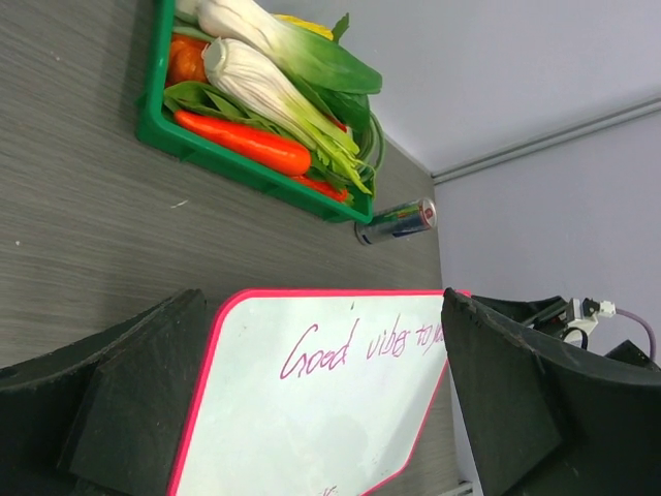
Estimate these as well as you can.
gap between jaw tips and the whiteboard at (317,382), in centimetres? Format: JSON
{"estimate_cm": 24.5}
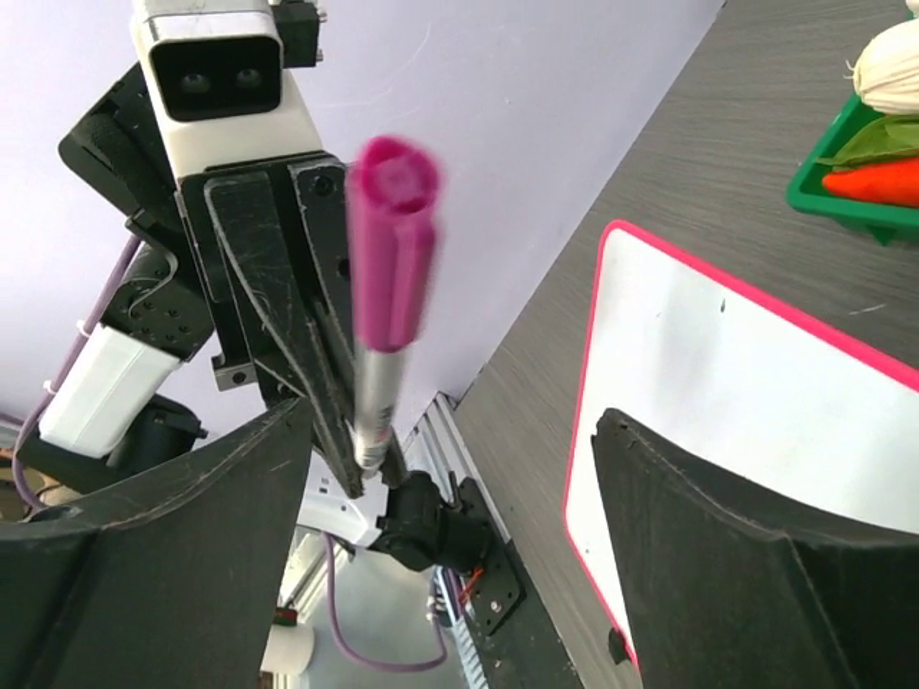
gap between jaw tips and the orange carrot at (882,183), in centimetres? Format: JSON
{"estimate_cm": 36.4}
